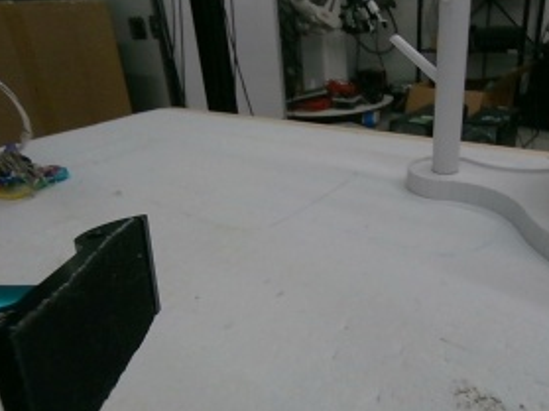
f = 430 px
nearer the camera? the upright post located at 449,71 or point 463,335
point 463,335
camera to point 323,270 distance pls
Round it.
24 cm
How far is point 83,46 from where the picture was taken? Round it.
186 cm
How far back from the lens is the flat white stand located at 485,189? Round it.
28 cm
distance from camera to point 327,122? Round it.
300 cm
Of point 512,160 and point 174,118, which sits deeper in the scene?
point 174,118
